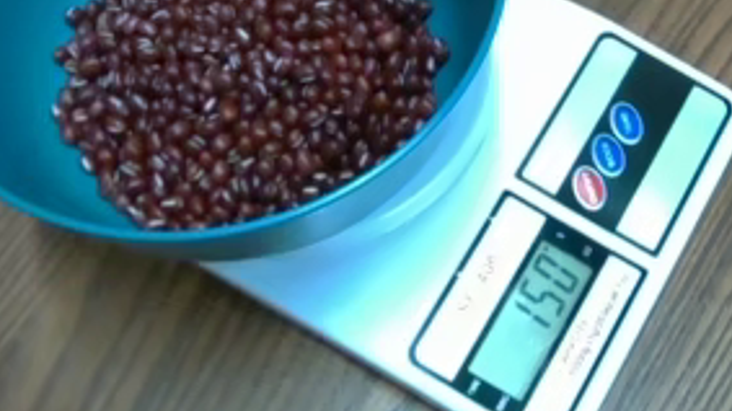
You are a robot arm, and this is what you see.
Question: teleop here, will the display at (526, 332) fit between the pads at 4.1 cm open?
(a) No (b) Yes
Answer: (b)

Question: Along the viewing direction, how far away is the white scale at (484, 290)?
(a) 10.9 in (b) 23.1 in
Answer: (a)

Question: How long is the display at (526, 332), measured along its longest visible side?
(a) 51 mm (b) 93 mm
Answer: (a)

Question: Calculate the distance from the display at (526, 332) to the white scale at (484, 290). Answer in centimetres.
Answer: 1.9 cm

